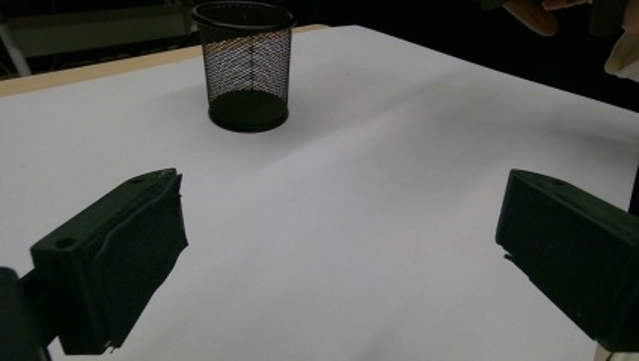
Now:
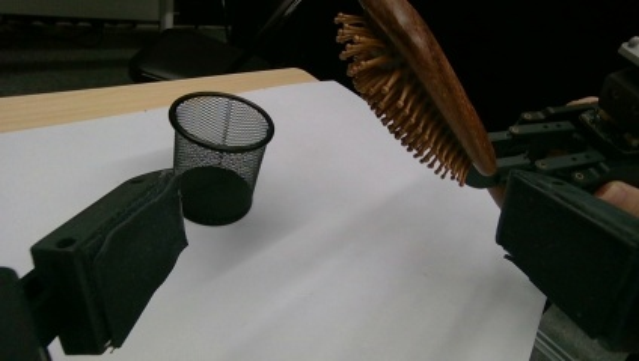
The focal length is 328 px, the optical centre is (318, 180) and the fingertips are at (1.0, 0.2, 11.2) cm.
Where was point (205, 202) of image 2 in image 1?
[240, 113]
